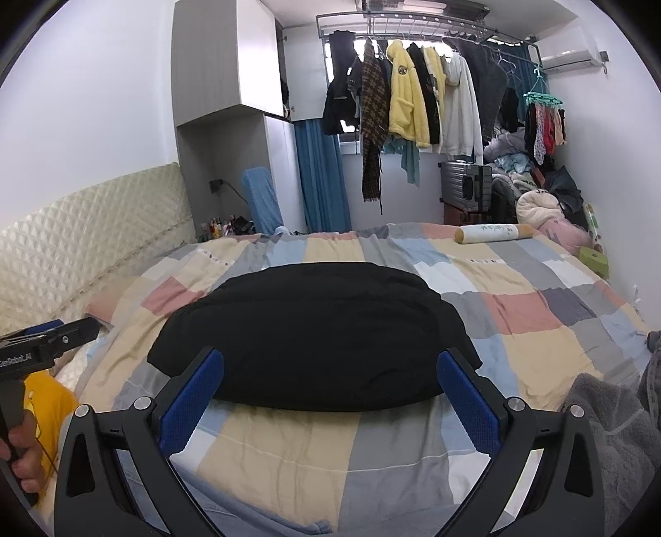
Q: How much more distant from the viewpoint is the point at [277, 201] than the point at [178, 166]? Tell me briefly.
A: Something like 490 millimeters.
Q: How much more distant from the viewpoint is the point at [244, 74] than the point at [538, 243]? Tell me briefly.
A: Something like 203 millimeters.
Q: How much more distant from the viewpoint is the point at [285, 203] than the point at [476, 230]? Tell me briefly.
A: Something like 902 millimeters.
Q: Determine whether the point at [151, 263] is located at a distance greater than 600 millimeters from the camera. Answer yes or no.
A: yes
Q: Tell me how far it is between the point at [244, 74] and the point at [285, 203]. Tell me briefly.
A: The distance is about 962 millimeters.
